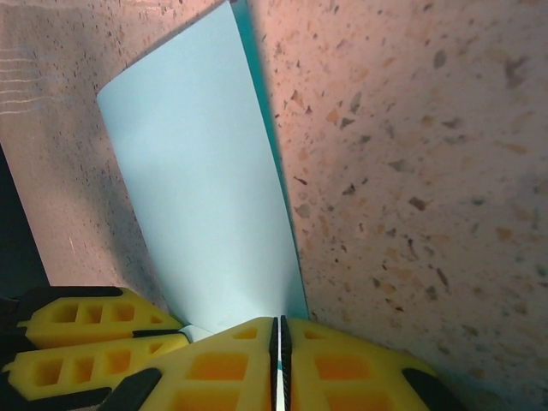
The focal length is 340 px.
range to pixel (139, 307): 0.153 metres.
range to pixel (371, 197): 0.064 metres.
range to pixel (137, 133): 0.134 metres.
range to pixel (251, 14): 0.073 metres.
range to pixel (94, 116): 0.168 metres.
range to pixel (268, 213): 0.088 metres.
